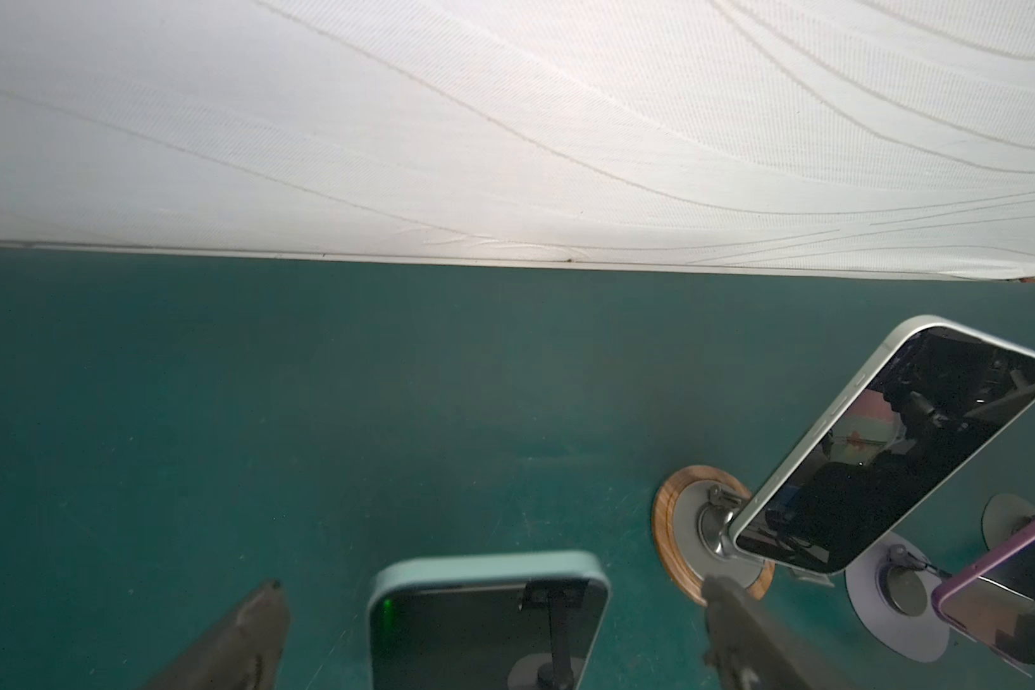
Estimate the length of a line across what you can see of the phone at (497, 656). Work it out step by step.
Real size ≈ 6.8 cm
Edge pixels: (371, 659), (590, 654)
Size in pixels = sqrt((590 - 371)^2 + (659 - 654)^2) = 219 px
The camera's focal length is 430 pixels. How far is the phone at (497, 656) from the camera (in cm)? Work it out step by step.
Depth = focal length * real size / size in pixels = 430 * 6.8 / 219 = 13.4 cm
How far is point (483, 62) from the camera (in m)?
0.265
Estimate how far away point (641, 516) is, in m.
0.316
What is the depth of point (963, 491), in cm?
37.1
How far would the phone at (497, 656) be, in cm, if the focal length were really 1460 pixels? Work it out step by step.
Depth = focal length * real size / size in pixels = 1460 * 6.8 / 219 = 45.3 cm
